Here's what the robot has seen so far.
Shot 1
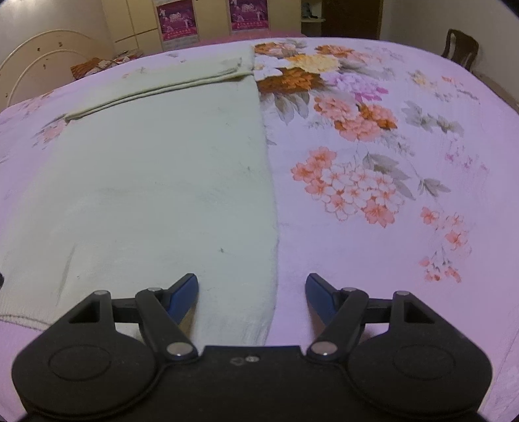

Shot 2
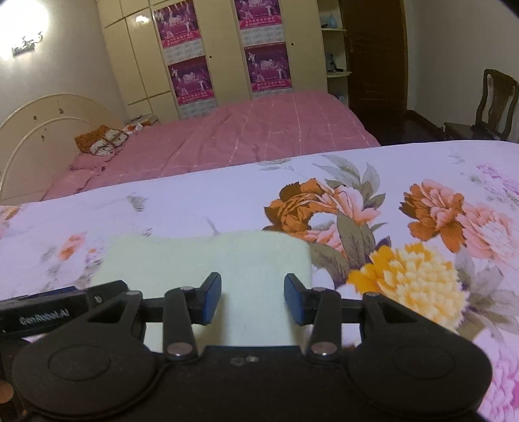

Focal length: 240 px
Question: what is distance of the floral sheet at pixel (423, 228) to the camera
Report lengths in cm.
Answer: 22.5 centimetres

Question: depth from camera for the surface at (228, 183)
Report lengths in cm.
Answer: 36.2 centimetres

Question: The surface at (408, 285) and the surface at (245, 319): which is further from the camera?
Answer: The surface at (408, 285)

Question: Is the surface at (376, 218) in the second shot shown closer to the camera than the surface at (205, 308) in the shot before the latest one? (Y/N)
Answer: N

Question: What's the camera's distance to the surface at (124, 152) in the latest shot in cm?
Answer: 155.0 centimetres

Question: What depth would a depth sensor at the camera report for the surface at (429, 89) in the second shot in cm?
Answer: 213.8 centimetres

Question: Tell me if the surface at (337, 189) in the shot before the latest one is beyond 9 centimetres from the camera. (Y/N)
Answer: Y

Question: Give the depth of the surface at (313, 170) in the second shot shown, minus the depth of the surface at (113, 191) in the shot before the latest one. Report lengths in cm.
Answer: 11.8 centimetres

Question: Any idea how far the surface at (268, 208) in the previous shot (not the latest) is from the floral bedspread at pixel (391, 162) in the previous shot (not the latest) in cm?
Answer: 14.5 centimetres

